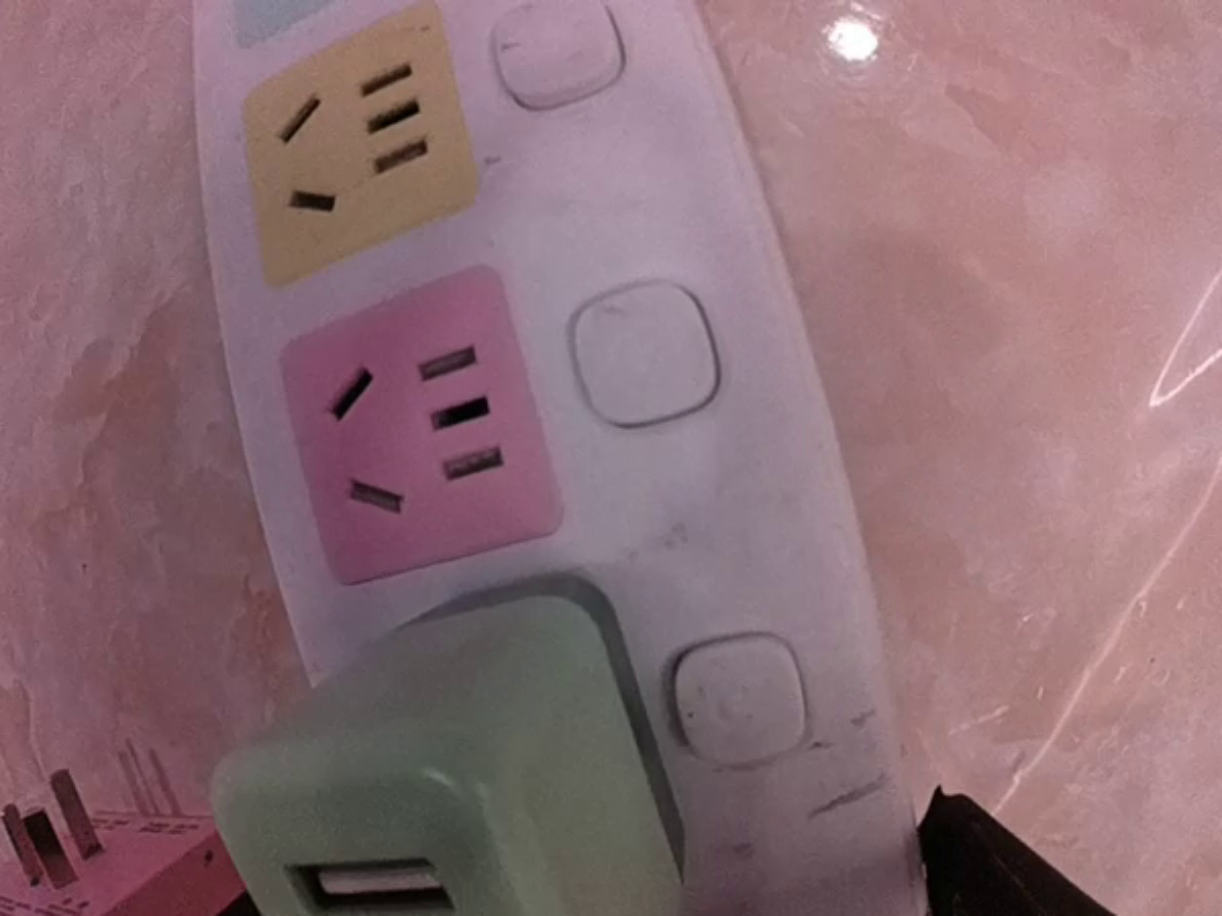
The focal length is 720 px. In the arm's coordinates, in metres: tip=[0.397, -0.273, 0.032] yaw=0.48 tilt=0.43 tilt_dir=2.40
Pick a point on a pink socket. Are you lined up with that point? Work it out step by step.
Pink socket: pixel (419, 425)
Where the gripper would land: (669, 778)
Gap right in the picture ≈ -0.025 m
Gap up in the picture ≈ 0.059 m
Picture right, in the arm's axes = (cos(yaw), sin(yaw)) = (cos(0.48), sin(0.48)) = (0.887, 0.462)
Picture up, in the arm's axes = (-sin(yaw), cos(yaw)) = (-0.462, 0.887)
Move = gap right * picture right + gap up * picture up = -0.025 * (0.887, 0.462) + 0.059 * (-0.462, 0.887) = (-0.049, 0.041) m
Target = tip + move = (0.397, -0.273) + (-0.049, 0.041) = (0.348, -0.232) m
Length of the move = sqrt((-0.049)^2 + 0.041^2) = 0.064 m
Lined up (within 0.02 m)? 0.064 >= 0.02, so no
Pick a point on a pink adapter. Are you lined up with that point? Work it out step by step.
Pink adapter: pixel (90, 910)
Where the gripper would land: (669, 778)
Gap right in the picture ≈ -0.103 m
Gap up in the picture ≈ -0.025 m
Picture right, in the arm's axes = (cos(yaw), sin(yaw)) = (cos(0.48), sin(0.48)) = (0.887, 0.462)
Picture up, in the arm's axes = (-sin(yaw), cos(yaw)) = (-0.462, 0.887)
Move = gap right * picture right + gap up * picture up = -0.103 * (0.887, 0.462) + (-0.025) * (-0.462, 0.887) = (-0.080, -0.070) m
Target = tip + move = (0.397, -0.273) + (-0.080, -0.070) = (0.317, -0.343) m
Length of the move = sqrt((-0.080)^2 + (-0.070)^2) = 0.106 m
Lined up (within 0.02 m)? 0.106 >= 0.02, so no
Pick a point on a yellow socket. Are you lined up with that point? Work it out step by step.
Yellow socket: pixel (360, 141)
Where the gripper would land: (669, 778)
Gap right in the picture ≈ -0.035 m
Gap up in the picture ≈ 0.098 m
Picture right, in the arm's axes = (cos(yaw), sin(yaw)) = (cos(0.48), sin(0.48)) = (0.887, 0.462)
Picture up, in the arm's axes = (-sin(yaw), cos(yaw)) = (-0.462, 0.887)
Move = gap right * picture right + gap up * picture up = -0.035 * (0.887, 0.462) + 0.098 * (-0.462, 0.887) = (-0.076, 0.071) m
Target = tip + move = (0.397, -0.273) + (-0.076, 0.071) = (0.321, -0.202) m
Length of the move = sqrt((-0.076)^2 + 0.071^2) = 0.104 m
Lined up (within 0.02 m)? 0.104 >= 0.02, so no
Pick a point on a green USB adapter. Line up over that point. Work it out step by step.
Green USB adapter: pixel (466, 806)
Where the gripper would land: (669, 778)
Gap right in the picture ≈ -0.006 m
Gap up in the picture ≈ 0.030 m (measured in the arm's xy plane; from this camera angle, the point appears below the landing spot)
Picture right, in the arm's axes = (cos(yaw), sin(yaw)) = (cos(0.48), sin(0.48)) = (0.887, 0.462)
Picture up, in the arm's axes = (-sin(yaw), cos(yaw)) = (-0.462, 0.887)
Move = gap right * picture right + gap up * picture up = -0.006 * (0.887, 0.462) + 0.030 * (-0.462, 0.887) = (-0.019, 0.024) m
Target = tip + move = (0.397, -0.273) + (-0.019, 0.024) = (0.378, -0.249) m
Length of the move = sqrt((-0.019)^2 + 0.024^2) = 0.031 m
Lined up before moving (within 0.02 m)? 0.031 >= 0.02, so no
